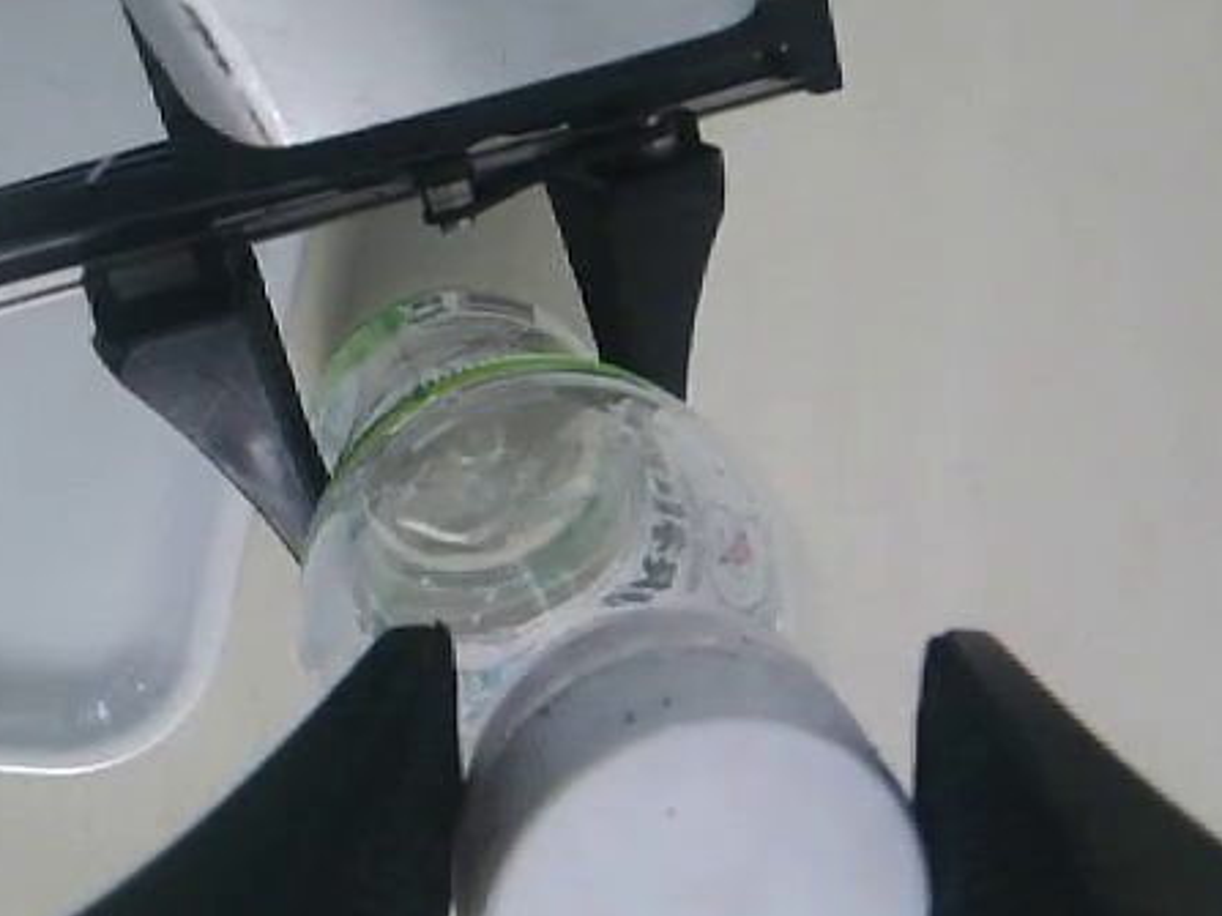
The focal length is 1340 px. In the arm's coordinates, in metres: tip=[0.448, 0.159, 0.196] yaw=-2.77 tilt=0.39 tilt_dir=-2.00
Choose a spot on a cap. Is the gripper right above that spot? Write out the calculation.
Cap: at (695, 868)
Going straight down, the gripper lands at: (410, 412)
Gap right in the image ≈ -0.007 m (measured in the arm's xy plane; from this camera angle, the point appears right of the landing spot)
Gap up in the image ≈ -0.002 m
Image right, in the arm's axes = (cos(yaw), sin(yaw)) = (cos(-2.77), sin(-2.77)) = (-0.932, -0.363)
Image up, in the arm's axes = (-sin(yaw), cos(yaw)) = (0.363, -0.932)
Move = gap right * image right + gap up * image up = -0.007 * (-0.932, -0.363) + (-0.002) * (0.363, -0.932) = (0.006, 0.004) m
Target = tip + move = (0.448, 0.159) + (0.006, 0.004) = (0.454, 0.163) m
Length of the move = sqrt(0.006^2 + 0.004^2) = 0.007 m
Lined up (within 0.02 m)? 0.007 < 0.02, so yes
